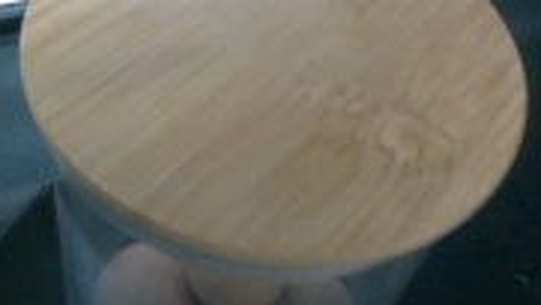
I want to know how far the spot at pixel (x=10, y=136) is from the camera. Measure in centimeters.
~18.9 cm.
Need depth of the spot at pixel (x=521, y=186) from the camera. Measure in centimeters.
~19.4 cm.
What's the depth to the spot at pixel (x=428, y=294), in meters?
~0.170 m.
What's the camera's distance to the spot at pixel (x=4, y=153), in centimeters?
~18.5 cm.
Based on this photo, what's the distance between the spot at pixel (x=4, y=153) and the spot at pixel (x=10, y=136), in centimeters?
~0.7 cm.
